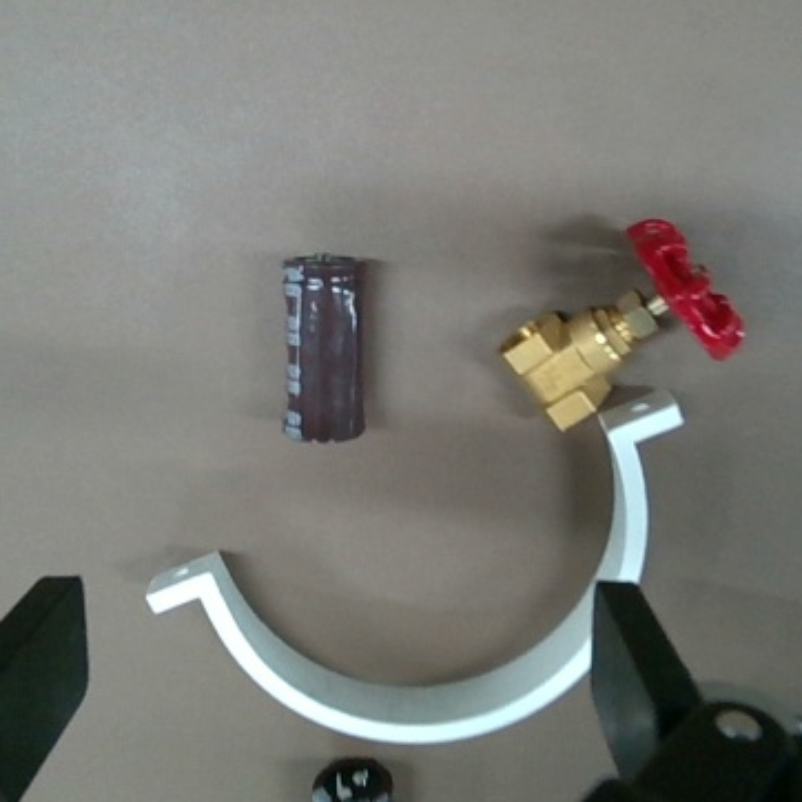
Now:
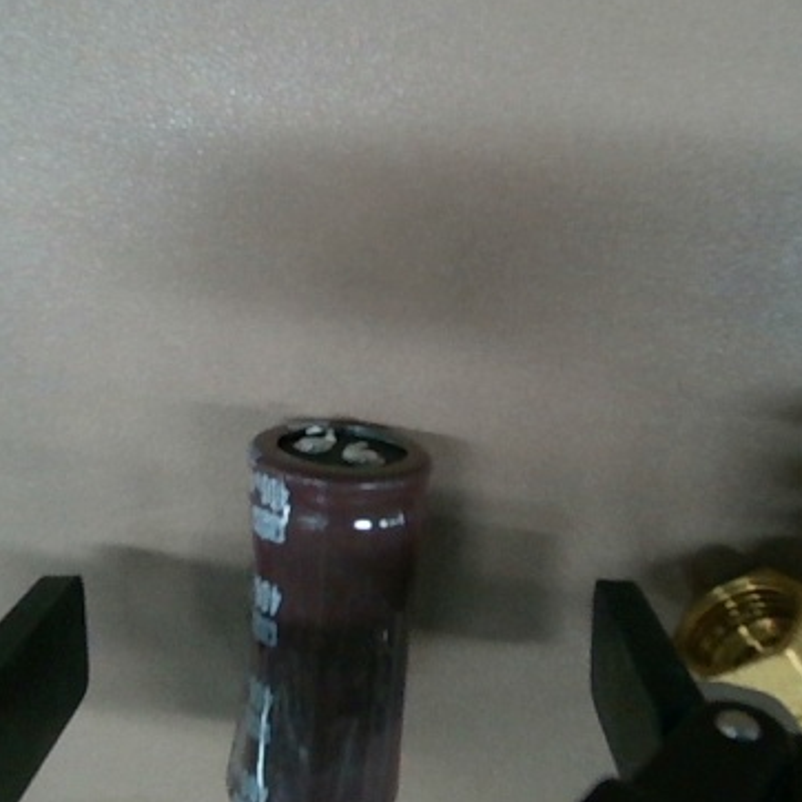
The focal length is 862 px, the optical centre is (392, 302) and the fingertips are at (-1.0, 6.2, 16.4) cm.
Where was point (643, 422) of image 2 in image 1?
[473, 245]
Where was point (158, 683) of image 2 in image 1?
[242, 398]
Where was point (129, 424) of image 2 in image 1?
[219, 265]
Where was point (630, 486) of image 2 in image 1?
[470, 280]
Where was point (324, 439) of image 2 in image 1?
[316, 258]
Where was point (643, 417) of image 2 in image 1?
[473, 243]
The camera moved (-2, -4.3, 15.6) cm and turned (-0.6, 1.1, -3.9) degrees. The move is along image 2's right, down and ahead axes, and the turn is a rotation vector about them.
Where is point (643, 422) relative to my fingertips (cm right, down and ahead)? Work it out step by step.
Same point in image 1: (473, 245)
Lens distortion: small
With the camera's turn undone = (473, 245) rotated by (0.6, -1.1, 3.9) degrees = (460, 241)
Disparity in x = 460 − 643 = -183 px
Pixels from centre = 460 − 392 = 68 px
Depth = (focal length × move right − pixels from centre × move ahead) / disparity = (862 × (-2) − 68 × 15.6) / (-183) = (-1724 − 1060.8) / (-183) = -2784.8 / (-183) = 15.2 cm
Right of the camera = (x − centre x) × depth / focal length = (643 − 392) × 15.2 / 862 = 4.4 cm
Down from the camera = (y − centre y) × depth / focal length = (422 − 302) × 15.2 / 862 = 2.1 cm
From the fingertips = (right, down, depth) − fingertips = (4.4, 2.1, 15.2) − (-1.0, 6.2, 16.4) = (5.4, -4.1, -1.2) cm
Would the fingertips close on that exact spot? no
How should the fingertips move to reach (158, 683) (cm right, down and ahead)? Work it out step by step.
Same point in image 1: (242, 398)
Lens distortion: small
With the camera's turn undone = (242, 398) rotated by (0.6, -1.1, 3.9) degrees = (219, 378)
Disparity in y = 378 − 683 = -305 px
Pixels from centre = 378 − 302 = 76 px
Depth = (focal length × move down − pixels from centre × move ahead) / disparity = (862 × (-4.3) − 76 × 15.6) / (-305) = (-3706.6 − 1185.6) / (-305) = -4892.2 / (-305) = 16.0 cm
Right of the camera = (x − centre x) × depth / focal length = (158 − 392) × 16.0 / 862 = -4.3 cm
Down from the camera = (y − centre y) × depth / focal length = (683 − 302) × 16.0 / 862 = 7.1 cm
From the fingertips = (right, down, depth) − fingertips = (-4.3, 7.1, 16.0) − (-1.0, 6.2, 16.4) = (-3.3, 0.9, -0.4) cm
Would the fingertips close on that exact spot? maybe
